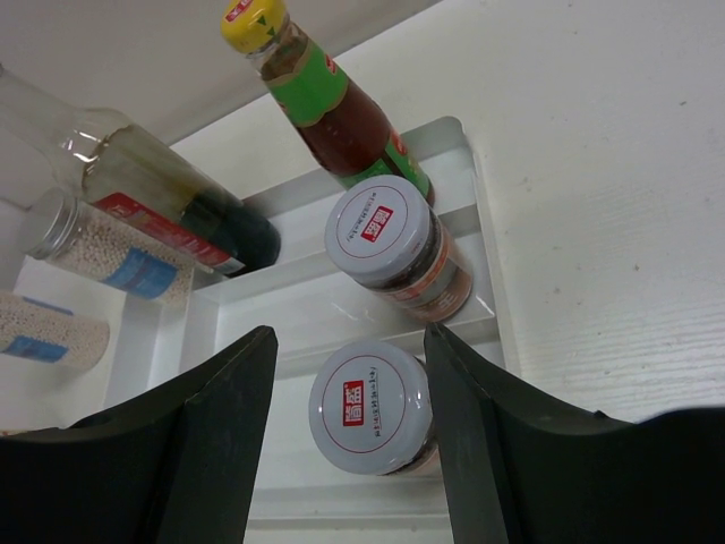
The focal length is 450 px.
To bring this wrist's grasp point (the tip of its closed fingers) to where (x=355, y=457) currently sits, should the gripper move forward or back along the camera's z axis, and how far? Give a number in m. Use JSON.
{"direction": "forward", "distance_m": 0.049}

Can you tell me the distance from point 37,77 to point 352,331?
51.3 cm

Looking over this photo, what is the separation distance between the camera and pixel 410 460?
0.198 meters

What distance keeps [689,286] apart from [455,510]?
0.711ft

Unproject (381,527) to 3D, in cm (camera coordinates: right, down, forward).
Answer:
(1.0, 15.6, 27.5)

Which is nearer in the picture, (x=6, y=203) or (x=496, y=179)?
(x=496, y=179)

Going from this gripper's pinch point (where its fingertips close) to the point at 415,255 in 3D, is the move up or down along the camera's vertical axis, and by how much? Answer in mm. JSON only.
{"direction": "up", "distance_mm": 30}

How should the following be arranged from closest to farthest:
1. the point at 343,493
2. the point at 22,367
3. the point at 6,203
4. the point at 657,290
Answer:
the point at 657,290, the point at 343,493, the point at 22,367, the point at 6,203

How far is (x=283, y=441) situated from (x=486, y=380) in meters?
0.275

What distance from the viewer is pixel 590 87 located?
0.321m

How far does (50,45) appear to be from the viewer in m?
0.495

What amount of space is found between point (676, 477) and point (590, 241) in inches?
10.80

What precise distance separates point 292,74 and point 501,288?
0.176m

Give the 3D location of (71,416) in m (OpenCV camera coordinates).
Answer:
(-0.321, 0.154, 0.482)

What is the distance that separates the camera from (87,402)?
1.561ft

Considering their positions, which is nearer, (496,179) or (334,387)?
(334,387)

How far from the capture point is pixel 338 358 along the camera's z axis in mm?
222

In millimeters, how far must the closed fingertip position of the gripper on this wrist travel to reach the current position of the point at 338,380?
75

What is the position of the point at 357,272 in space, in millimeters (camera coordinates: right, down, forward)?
(-4, -2, 239)

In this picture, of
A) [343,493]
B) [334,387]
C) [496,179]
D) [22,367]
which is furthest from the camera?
[22,367]

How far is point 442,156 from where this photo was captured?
0.360 metres

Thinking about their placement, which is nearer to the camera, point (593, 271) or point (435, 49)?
point (593, 271)

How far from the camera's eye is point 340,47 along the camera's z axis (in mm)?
515

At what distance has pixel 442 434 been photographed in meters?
0.118

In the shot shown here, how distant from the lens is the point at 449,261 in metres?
0.265

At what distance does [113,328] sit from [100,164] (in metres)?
0.287

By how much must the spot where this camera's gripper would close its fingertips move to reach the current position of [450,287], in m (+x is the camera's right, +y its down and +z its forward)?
(0.058, -0.012, 0.127)
